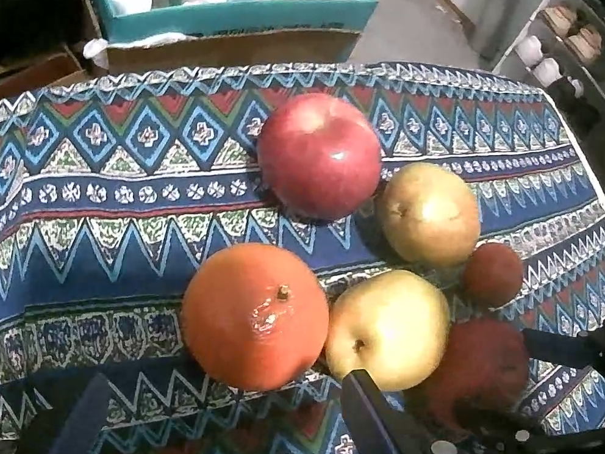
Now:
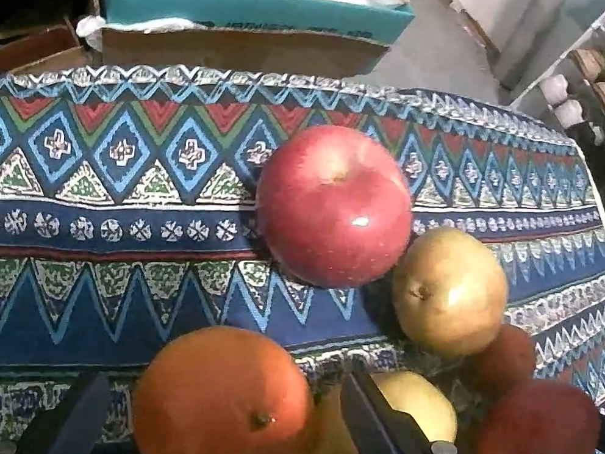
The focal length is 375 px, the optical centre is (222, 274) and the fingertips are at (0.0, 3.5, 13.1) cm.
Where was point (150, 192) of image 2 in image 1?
[174, 164]
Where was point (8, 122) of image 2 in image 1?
[54, 120]
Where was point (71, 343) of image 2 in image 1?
[125, 280]
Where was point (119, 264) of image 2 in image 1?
[157, 218]
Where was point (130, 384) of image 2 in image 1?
[177, 308]
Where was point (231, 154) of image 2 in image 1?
[234, 130]
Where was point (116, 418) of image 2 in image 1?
[167, 337]
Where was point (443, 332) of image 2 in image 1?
[424, 238]
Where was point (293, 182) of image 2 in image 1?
[282, 136]
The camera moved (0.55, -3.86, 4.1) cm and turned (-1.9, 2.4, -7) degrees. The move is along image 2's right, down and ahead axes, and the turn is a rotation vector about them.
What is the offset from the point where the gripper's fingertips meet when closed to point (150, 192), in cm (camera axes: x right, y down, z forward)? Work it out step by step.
Same point in image 1: (174, 164)
Lens distortion: too large to triangulate
Depth by eye: about 17.7 cm
Right of the camera: about -3.5 cm
Down from the camera: about -4.0 cm
Offset = (right, down, depth) - fingertips = (-3.5, -4.0, 17.7) - (0.0, 3.5, 13.1) = (-3.5, -7.5, 4.6) cm
Between the fingers? no
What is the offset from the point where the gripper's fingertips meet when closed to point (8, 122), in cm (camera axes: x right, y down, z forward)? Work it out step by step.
Same point in image 1: (54, 120)
Lens distortion: too large to triangulate
Depth by eye: about 14.9 cm
Right of the camera: about -10.3 cm
Down from the camera: about -7.3 cm
Offset = (right, down, depth) - fingertips = (-10.3, -7.3, 14.9) - (0.0, 3.5, 13.1) = (-10.3, -10.8, 1.8) cm
Between the fingers? no
